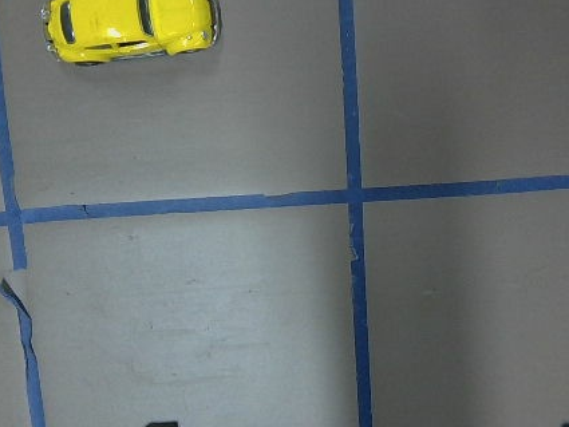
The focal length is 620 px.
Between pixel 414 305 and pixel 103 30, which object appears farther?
pixel 414 305

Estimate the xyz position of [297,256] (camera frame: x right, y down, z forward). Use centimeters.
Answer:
(1.0, 3.1, 44.8)

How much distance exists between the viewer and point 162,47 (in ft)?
1.355

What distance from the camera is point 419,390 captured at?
0.459 metres

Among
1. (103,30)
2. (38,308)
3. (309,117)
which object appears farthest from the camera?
(38,308)

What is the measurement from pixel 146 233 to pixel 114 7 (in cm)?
15.4

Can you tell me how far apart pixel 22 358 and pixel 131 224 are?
13.1 cm

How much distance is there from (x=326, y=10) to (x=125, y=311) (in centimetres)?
25.8

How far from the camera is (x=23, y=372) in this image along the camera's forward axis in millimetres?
469

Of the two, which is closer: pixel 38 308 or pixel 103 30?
pixel 103 30

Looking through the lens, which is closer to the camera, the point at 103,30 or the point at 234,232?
the point at 103,30

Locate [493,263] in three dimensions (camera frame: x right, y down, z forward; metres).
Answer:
(0.152, 0.036, 0.442)

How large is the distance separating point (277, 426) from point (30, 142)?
273mm

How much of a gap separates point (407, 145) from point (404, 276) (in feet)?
0.312

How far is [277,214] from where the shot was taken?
0.444 meters

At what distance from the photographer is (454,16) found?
0.419 meters

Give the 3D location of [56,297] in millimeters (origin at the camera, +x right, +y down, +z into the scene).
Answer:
(-165, 61, 460)

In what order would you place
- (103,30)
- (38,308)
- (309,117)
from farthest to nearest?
1. (38,308)
2. (309,117)
3. (103,30)

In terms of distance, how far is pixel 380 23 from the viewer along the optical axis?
16.60 inches

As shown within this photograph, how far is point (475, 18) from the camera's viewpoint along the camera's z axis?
41.8 centimetres

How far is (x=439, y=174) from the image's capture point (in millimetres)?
435

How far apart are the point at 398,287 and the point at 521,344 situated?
102 millimetres

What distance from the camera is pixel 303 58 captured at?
1.403 ft
